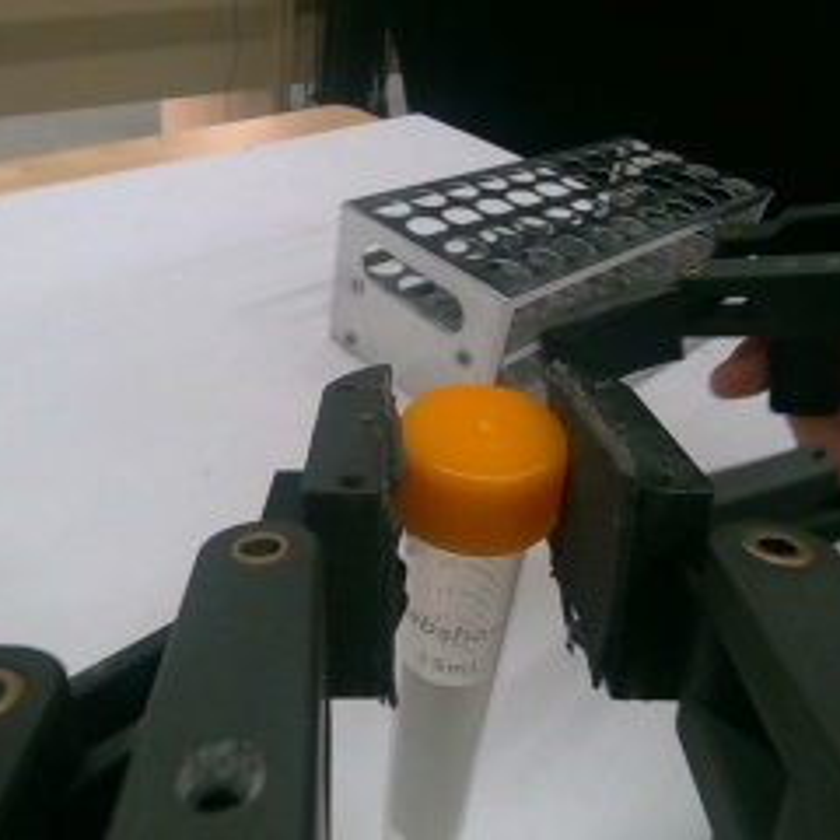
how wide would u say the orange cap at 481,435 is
1.9 centimetres
